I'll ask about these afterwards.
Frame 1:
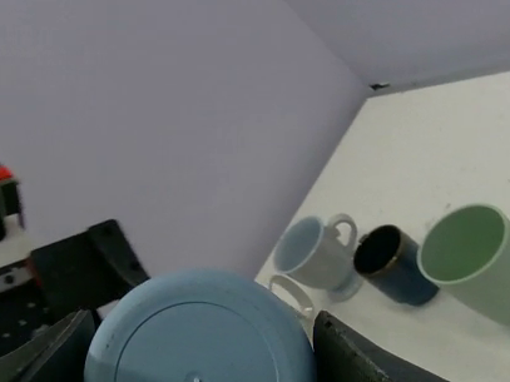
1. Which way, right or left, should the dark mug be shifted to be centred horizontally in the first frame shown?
Left.
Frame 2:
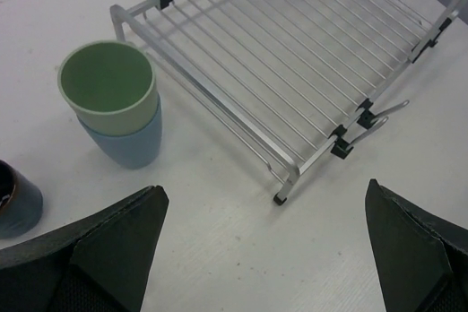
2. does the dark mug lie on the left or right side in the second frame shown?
Left.
